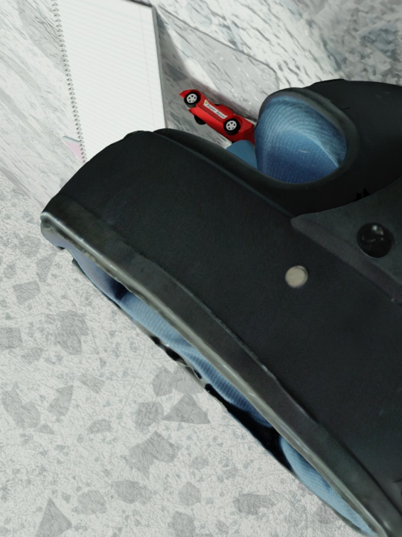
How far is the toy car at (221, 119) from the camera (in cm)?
67.8
